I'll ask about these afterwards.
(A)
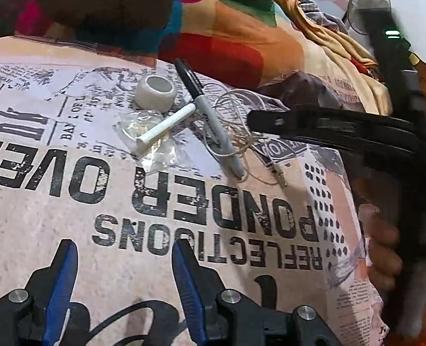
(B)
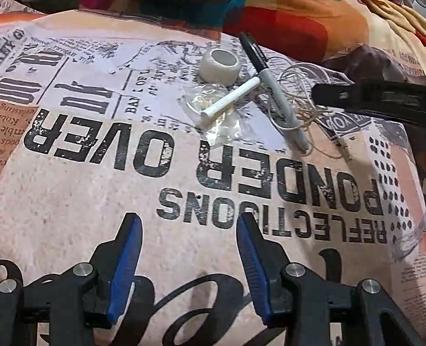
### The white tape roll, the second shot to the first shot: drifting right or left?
Left

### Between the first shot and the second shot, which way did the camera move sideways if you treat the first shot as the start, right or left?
Left

